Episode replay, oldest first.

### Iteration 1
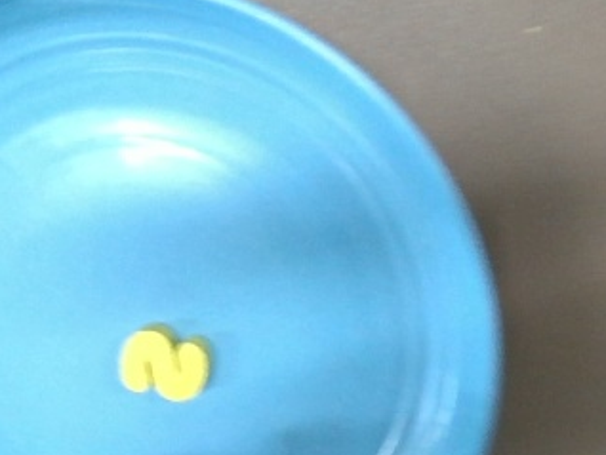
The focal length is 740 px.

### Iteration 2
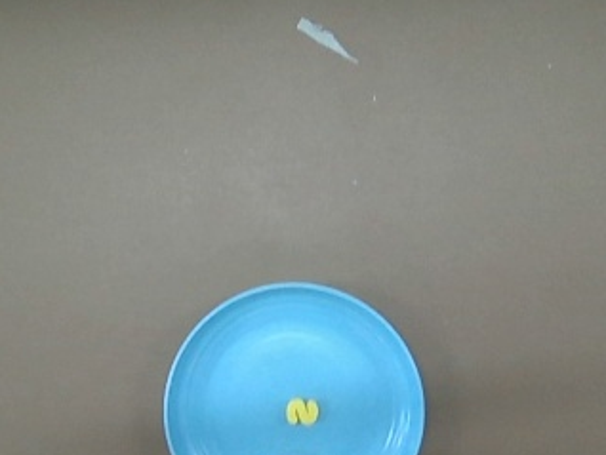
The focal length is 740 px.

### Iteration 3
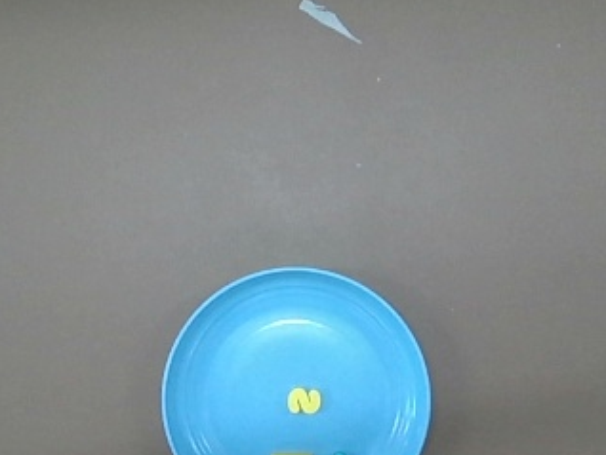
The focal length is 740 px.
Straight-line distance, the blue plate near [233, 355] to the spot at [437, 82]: 25.6 cm.
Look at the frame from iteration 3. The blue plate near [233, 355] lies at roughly 55.1 cm from the camera.
